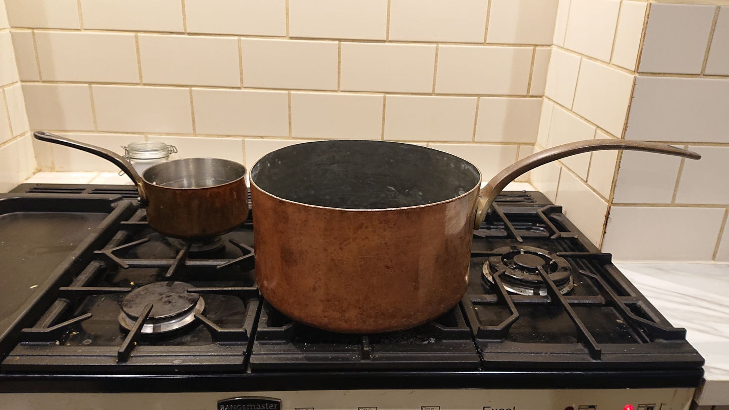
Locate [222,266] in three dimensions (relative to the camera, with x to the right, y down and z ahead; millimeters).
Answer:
(-221, 95, 804)

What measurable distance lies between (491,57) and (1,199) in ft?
3.38

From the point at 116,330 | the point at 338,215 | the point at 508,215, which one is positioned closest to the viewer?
the point at 338,215

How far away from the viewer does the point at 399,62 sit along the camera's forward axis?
3.65 ft

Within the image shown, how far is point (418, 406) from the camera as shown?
25.4 inches

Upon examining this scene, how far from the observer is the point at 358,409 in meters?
0.65

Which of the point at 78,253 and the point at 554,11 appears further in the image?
the point at 554,11

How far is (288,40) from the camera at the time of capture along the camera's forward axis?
1.09m

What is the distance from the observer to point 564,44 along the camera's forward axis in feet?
3.47

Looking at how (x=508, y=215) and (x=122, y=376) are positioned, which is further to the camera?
(x=508, y=215)

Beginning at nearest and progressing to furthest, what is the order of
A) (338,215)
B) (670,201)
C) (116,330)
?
(338,215), (116,330), (670,201)

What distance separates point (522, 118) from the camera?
1.17 m

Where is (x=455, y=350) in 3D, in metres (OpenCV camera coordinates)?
(0.11, 0.18, 0.64)

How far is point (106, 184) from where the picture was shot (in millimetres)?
1118

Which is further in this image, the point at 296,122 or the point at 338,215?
the point at 296,122

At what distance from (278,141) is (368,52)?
28cm

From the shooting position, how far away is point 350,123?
116 cm

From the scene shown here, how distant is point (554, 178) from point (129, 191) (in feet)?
2.94

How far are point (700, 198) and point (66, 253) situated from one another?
3.52 feet

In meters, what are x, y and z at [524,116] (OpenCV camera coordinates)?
(0.36, -0.20, 1.17)

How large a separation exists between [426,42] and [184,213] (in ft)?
2.02

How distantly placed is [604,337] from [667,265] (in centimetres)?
30

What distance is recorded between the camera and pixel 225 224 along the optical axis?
858mm
